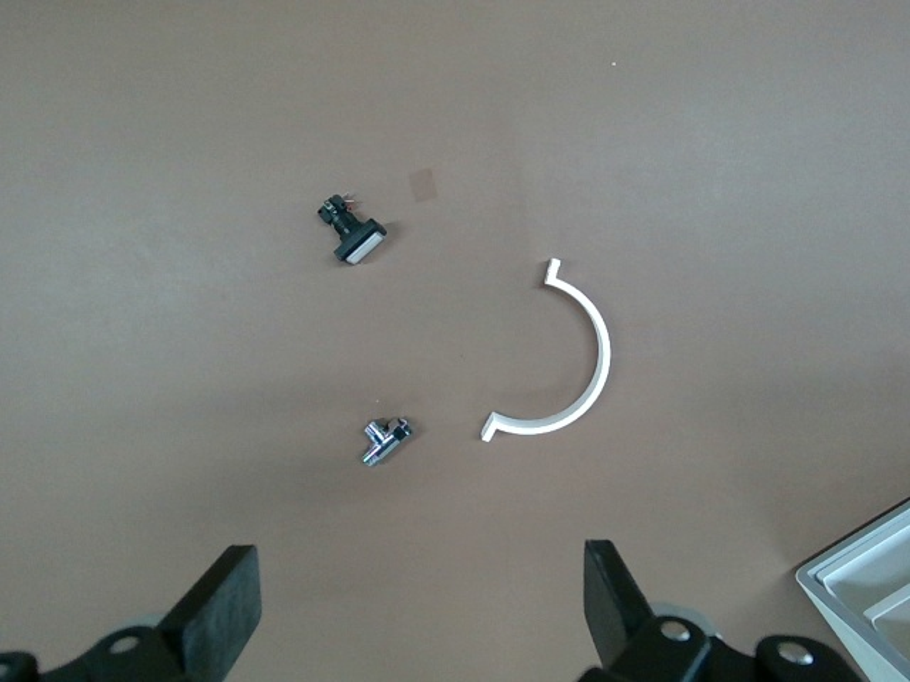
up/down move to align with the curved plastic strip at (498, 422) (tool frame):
down by 0.05 meters
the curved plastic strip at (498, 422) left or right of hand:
right
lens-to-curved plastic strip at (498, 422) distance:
0.56 meters
